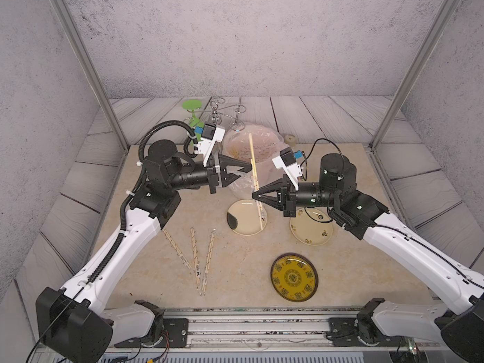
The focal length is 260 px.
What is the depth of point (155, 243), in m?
0.928
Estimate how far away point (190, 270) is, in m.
0.865
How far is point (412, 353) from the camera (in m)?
0.711
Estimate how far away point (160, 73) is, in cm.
100.6
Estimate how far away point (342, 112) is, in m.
1.136
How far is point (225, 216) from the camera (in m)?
0.980
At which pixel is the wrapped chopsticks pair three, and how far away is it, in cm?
(202, 289), 82.3 cm
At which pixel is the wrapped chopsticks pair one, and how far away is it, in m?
(169, 236), 0.939 m
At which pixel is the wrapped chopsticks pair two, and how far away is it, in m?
(194, 250), 0.907 m
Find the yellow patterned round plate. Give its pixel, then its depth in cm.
(294, 277), 85.0 cm
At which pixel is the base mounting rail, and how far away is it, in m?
(219, 327), 0.765 m
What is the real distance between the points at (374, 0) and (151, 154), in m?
0.828
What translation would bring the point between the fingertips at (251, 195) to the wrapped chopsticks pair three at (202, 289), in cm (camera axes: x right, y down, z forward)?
-14.1, 31.5, 18.8
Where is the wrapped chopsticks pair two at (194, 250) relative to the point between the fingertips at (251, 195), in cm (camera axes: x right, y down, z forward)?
-18.1, 22.1, 27.3
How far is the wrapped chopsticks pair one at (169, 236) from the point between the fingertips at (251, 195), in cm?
45.0
